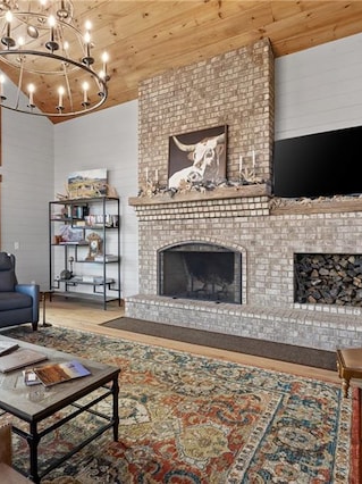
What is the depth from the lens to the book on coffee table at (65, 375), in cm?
189.1
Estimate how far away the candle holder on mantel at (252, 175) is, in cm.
422.7
